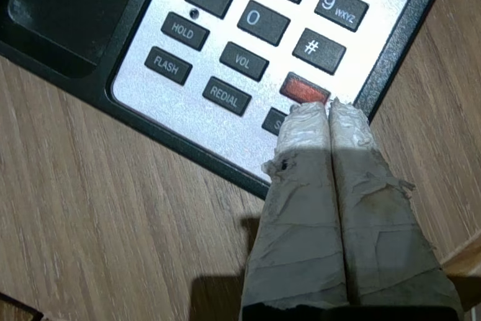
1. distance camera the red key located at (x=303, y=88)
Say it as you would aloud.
thirteen centimetres
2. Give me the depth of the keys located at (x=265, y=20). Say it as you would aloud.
thirteen centimetres
